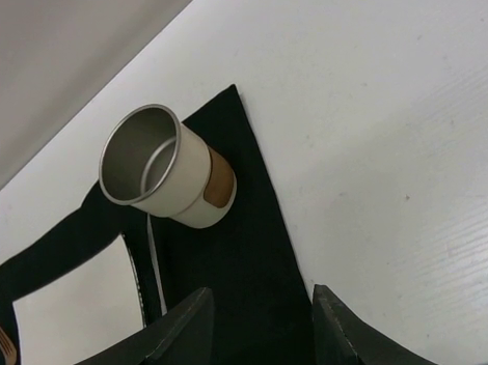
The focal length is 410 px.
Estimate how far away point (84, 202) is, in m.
0.46
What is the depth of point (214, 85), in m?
0.39
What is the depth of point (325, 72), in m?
0.33
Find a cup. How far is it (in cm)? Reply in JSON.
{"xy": [169, 183], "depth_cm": 27.6}
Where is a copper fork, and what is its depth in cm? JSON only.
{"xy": [8, 351], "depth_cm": 49.0}
